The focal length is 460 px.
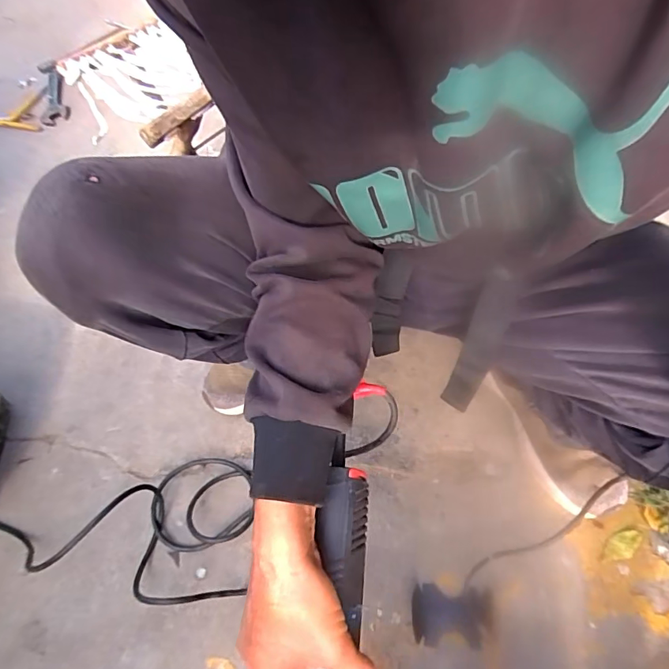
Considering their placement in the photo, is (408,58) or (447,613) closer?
(408,58)

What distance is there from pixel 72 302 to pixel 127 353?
45.6cm

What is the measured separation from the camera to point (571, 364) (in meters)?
0.35

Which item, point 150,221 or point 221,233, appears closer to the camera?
point 150,221

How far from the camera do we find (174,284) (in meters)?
0.33

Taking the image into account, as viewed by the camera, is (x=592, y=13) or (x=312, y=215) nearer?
(x=592, y=13)

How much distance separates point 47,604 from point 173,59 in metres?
0.79

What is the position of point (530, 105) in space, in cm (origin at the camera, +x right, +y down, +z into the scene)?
(9.5, -11.0, 22.4)

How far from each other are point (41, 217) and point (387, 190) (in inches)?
8.90

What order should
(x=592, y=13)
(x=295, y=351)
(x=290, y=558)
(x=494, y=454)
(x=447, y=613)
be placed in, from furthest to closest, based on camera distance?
1. (x=494, y=454)
2. (x=447, y=613)
3. (x=295, y=351)
4. (x=290, y=558)
5. (x=592, y=13)

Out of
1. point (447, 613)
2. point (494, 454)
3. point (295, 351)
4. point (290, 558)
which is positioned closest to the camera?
point (290, 558)

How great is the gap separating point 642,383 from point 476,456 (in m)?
0.34

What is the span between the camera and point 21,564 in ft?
1.91

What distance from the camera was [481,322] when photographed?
419 mm

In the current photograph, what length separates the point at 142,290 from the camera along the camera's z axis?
12.55 inches

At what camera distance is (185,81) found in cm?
75.4

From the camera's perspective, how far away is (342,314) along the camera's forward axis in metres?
0.36

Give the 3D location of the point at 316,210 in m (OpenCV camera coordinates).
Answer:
(-0.013, -0.088, 0.328)

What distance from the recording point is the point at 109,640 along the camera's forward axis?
0.53 meters

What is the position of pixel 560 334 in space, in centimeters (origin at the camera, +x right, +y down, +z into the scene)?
(17.7, 0.0, 36.3)

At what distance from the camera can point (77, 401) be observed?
706 millimetres

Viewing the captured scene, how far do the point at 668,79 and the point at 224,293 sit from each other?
29.0 cm

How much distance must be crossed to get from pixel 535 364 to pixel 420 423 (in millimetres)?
298
